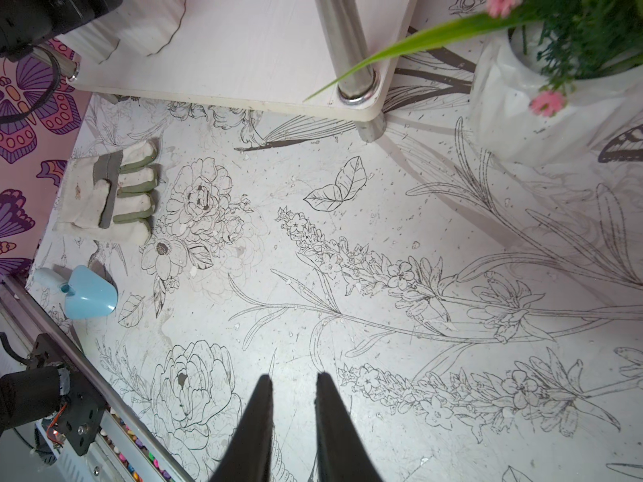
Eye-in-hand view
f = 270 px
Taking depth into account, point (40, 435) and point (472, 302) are 60.6cm apart.
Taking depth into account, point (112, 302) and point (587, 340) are 49.2cm apart.
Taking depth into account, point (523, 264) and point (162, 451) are 39.5cm apart.
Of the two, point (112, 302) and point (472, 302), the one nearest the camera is point (472, 302).
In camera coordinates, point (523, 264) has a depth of 21.0cm.
